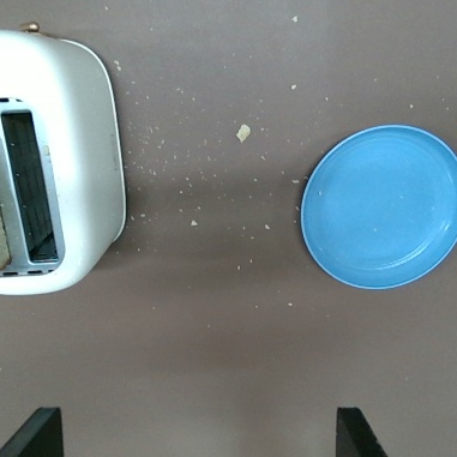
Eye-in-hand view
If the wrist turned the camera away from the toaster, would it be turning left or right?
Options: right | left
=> right
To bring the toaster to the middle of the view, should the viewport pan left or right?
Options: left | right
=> left
